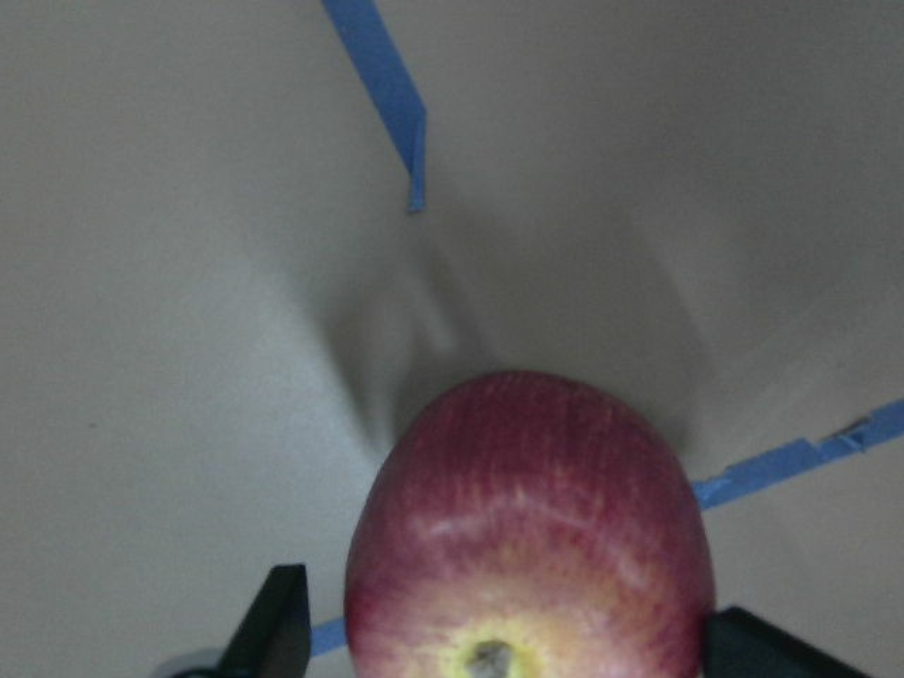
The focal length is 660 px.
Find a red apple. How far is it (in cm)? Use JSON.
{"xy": [528, 544], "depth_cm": 11.5}
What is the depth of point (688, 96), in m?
0.14
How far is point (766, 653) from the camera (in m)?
0.12
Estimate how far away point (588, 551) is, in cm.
11.5
